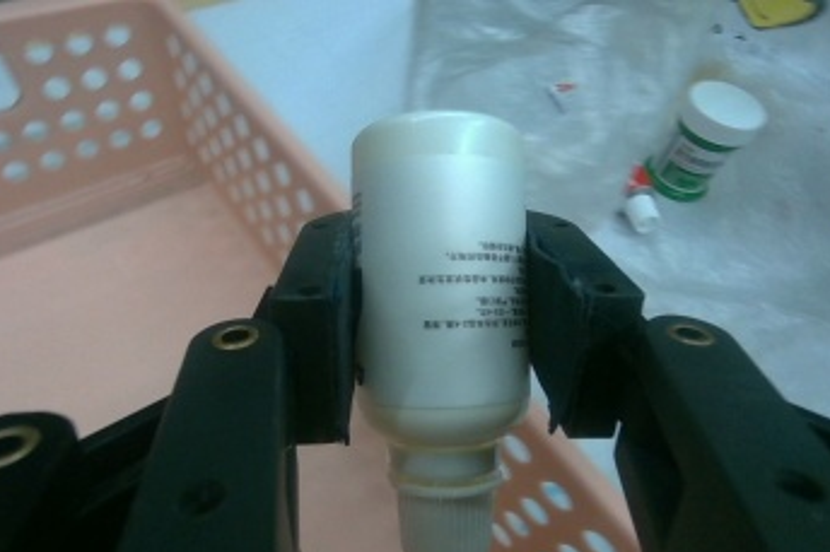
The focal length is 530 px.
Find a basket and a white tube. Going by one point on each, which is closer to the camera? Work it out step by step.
Basket: at (107, 203), depth ≈ 25.1 cm
White tube: at (437, 172), depth ≈ 7.9 cm
Comparison: 7.9 < 25.1
Answer: white tube
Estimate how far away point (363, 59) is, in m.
0.345
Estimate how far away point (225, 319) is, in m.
0.224
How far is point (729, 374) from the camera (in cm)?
5.9
